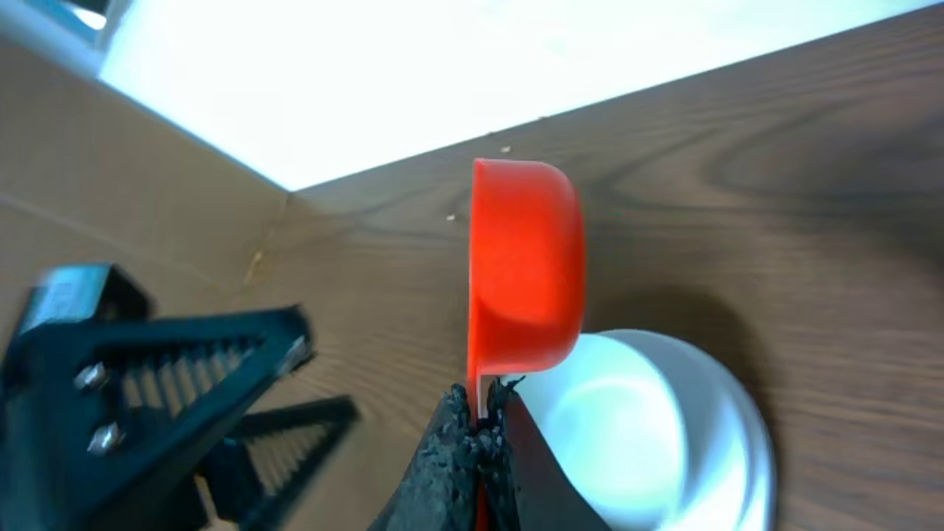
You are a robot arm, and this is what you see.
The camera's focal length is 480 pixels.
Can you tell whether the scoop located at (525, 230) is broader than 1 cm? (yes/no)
yes

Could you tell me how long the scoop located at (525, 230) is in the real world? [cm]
That's around 4 cm.

